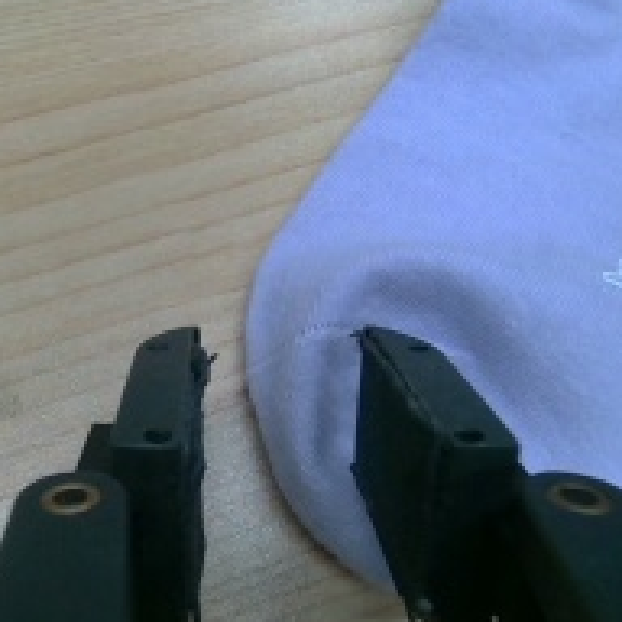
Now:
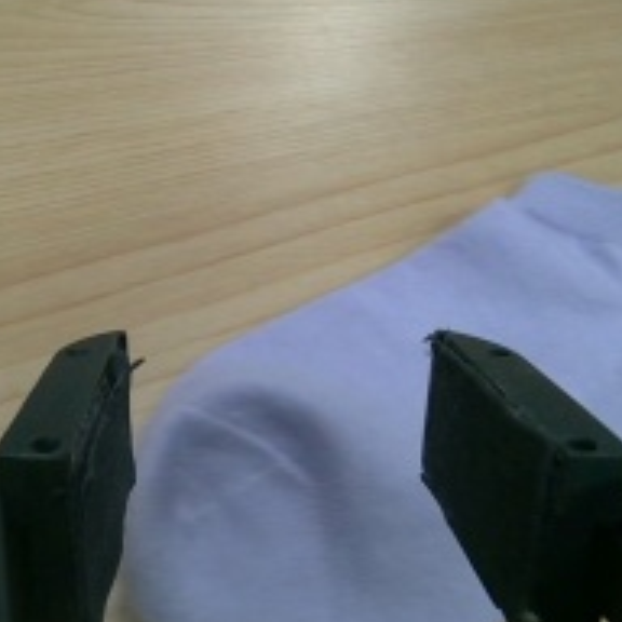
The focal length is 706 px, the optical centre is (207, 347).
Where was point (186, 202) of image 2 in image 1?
[162, 45]
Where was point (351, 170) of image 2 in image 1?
[364, 10]
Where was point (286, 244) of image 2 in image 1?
[282, 95]
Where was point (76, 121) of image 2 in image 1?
out of view
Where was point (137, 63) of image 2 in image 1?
out of view
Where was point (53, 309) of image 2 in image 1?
out of view
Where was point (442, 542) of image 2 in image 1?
hidden
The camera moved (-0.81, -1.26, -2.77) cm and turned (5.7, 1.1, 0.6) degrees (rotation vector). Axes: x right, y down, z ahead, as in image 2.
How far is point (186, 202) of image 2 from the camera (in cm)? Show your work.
In image 1: (162, 45)
Lens distortion: small
Without the rotation = (162, 45) rotated by (-5.7, -1.1, -0.6) degrees = (148, 125)
Parallax in y = 125 − 202 = -77 px
Pixels from centre = 125 − 347 = -222 px
Depth = (focal length × move down − pixels from centre × move ahead) ÷ parallax = (706 × (-1.26) − (-222) × (-2.77)) ÷ (-77) = (-889.56 − 614.94) ÷ (-77) = -1504.5 ÷ (-77) = 19.5 cm
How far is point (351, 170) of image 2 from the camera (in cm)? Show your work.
In image 1: (364, 10)
Lens distortion: small
Without the rotation = (364, 10) rotated by (-5.7, -1.1, -0.6) degrees = (341, 92)
Parallax in y = 92 − 170 = -78 px
Pixels from centre = 92 − 347 = -255 px
Depth = (focal length × move down − pixels from centre × move ahead) ÷ parallax = (706 × (-1.26) − (-255) × (-2.77)) ÷ (-78) = (-889.56 − 706.35) ÷ (-78) = -1595.91 ÷ (-78) = 20.5 cm
